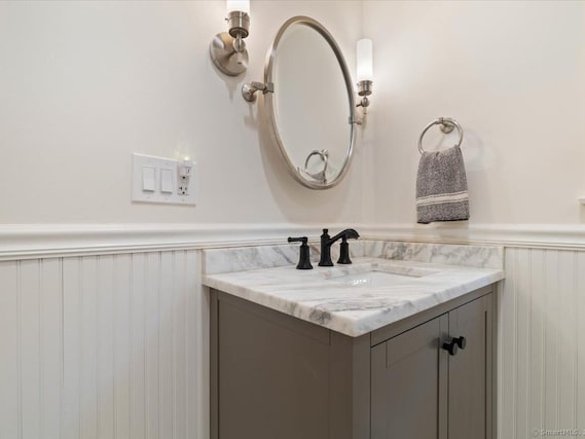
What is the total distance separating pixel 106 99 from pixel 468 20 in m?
1.19

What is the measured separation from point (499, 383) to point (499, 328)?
0.58 ft

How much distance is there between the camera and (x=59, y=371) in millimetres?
717

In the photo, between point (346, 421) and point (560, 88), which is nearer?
point (346, 421)

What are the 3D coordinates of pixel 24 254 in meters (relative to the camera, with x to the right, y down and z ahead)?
(-0.55, 0.07, 0.67)

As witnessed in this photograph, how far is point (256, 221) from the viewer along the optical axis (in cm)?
107

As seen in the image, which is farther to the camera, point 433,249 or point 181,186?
point 433,249

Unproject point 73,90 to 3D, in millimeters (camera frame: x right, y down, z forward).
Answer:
(-495, -291, 743)

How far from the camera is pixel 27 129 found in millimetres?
688

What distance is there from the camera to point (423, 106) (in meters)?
1.25

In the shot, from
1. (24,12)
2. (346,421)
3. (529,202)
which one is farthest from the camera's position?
(529,202)

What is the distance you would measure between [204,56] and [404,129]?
2.64 ft

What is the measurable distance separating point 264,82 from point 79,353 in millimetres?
896

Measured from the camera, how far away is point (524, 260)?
39.6 inches

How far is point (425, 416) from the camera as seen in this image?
2.39 ft

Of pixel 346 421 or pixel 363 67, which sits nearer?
pixel 346 421

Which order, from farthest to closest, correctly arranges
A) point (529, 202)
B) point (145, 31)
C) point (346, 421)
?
point (529, 202) → point (145, 31) → point (346, 421)

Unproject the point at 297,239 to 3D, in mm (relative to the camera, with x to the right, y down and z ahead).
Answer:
(17, 62, 1039)

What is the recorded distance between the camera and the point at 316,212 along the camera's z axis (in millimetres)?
1265

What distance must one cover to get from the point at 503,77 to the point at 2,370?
1.53m

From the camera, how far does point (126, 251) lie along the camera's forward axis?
2.65 ft

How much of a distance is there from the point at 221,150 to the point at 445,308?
75cm

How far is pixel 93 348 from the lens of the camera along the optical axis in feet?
2.49
